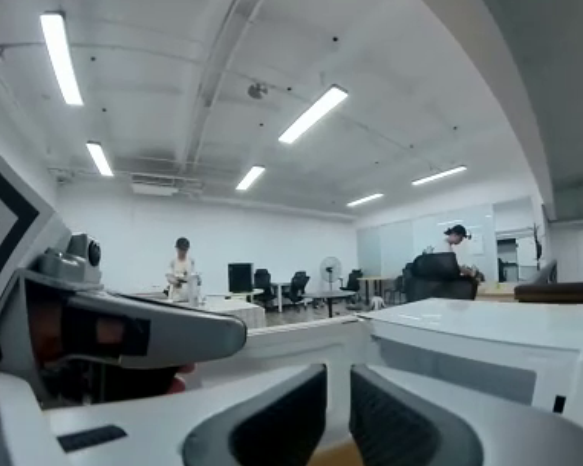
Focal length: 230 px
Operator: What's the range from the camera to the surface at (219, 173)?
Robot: Approx. 483.6 centimetres.
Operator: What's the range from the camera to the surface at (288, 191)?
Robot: Approx. 539.9 centimetres.
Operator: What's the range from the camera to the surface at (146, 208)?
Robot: Approx. 445.3 centimetres.
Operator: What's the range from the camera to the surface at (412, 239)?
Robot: Approx. 445.1 centimetres.
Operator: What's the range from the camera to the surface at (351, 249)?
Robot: Approx. 542.1 centimetres.
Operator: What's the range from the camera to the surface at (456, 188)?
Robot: Approx. 392.1 centimetres.
